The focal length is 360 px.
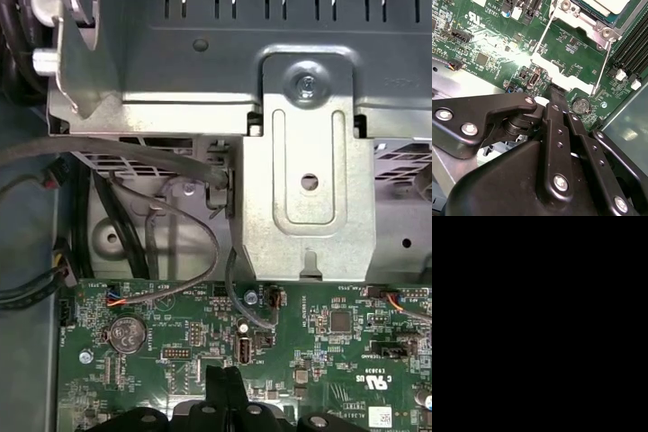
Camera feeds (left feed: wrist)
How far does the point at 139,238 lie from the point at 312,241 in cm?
12.5

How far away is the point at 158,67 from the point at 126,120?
2.3cm

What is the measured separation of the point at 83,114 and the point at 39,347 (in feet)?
0.474

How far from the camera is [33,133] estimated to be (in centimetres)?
16.7

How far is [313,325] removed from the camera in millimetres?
209

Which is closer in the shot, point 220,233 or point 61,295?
point 61,295

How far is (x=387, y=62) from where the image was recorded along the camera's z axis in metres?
0.137

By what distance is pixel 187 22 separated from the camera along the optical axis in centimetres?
13.5

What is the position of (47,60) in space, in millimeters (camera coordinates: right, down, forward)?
(-35, -33, 72)

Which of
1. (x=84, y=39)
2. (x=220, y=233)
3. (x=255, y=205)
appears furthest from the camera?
(x=220, y=233)

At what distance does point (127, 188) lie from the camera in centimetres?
21.9

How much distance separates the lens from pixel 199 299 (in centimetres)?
20.5

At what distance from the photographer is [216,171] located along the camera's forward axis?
0.131 m

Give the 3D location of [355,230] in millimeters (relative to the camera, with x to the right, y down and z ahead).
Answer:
(50, 5, 131)

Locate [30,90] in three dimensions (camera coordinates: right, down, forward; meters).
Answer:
(-0.076, -0.051, 0.139)

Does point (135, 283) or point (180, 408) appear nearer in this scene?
point (180, 408)

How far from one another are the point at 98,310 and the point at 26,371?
4.9cm

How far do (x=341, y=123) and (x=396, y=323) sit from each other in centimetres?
13.8

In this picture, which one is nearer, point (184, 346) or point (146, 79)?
point (146, 79)

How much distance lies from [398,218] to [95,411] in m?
0.217

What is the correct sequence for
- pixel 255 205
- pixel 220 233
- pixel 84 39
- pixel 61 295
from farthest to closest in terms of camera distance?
pixel 220 233
pixel 61 295
pixel 255 205
pixel 84 39

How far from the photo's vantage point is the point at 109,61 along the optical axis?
111mm

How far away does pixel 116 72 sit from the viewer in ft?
0.399
